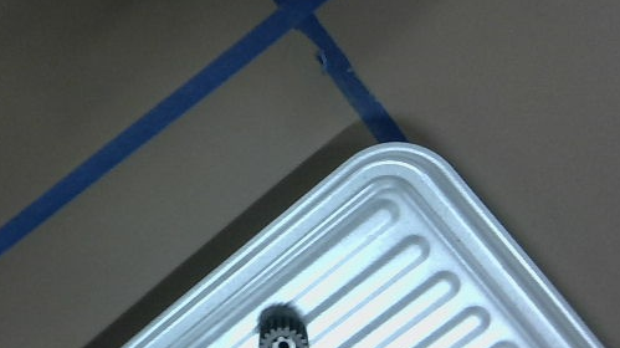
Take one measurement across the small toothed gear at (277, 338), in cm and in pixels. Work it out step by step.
Actual size: about 2.0 cm
Endpoints: (260, 338), (307, 338)
Apparent size = 307 - 260 = 47 px
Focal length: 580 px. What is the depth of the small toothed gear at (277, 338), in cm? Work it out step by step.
Depth = focal length * actual size / apparent size = 580 * 2.0 / 47 = 24.7 cm
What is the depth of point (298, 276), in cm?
24.7
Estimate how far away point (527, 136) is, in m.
0.233
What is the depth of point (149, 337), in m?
0.252
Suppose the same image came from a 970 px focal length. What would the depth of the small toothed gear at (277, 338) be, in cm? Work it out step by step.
Depth = focal length * actual size / apparent size = 970 * 2.0 / 47 = 41.3 cm
